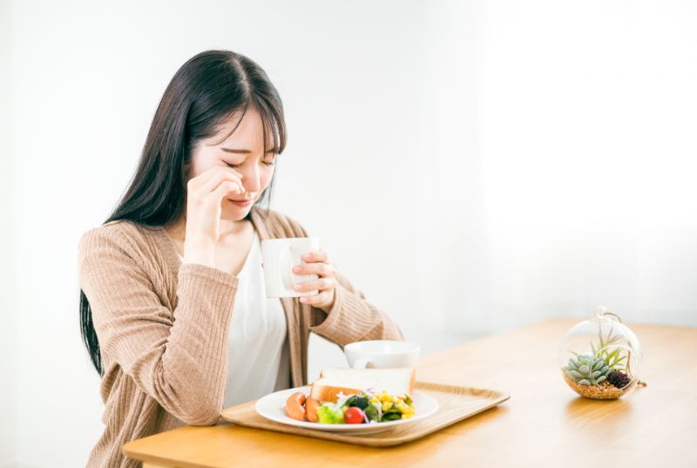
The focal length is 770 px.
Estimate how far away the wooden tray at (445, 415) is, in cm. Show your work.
Endpoints: (230, 423), (502, 392)
True size ~ 36.7 cm
Size in pixels = sqrt((502 - 230)**2 + (423 - 392)**2) = 274 px
Distance = focal length * true size / size in pixels = 770 * 36.7 / 274 = 103.1 cm
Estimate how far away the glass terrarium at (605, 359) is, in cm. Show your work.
Endpoints: (600, 308), (600, 399)
True size ~ 13.7 cm
Size in pixels = 399 - 308 = 91 px
Distance = focal length * true size / size in pixels = 770 * 13.7 / 91 = 115.9 cm
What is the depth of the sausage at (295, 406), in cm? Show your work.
Endpoints: (297, 391), (297, 420)
True size ~ 3.8 cm
Size in pixels = 420 - 391 = 29 px
Distance = focal length * true size / size in pixels = 770 * 3.8 / 29 = 100.9 cm
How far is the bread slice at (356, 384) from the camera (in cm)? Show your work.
Endpoints: (311, 385), (413, 385)
True size ~ 13.5 cm
Size in pixels = 413 - 311 = 102 px
Distance = focal length * true size / size in pixels = 770 * 13.5 / 102 = 101.9 cm
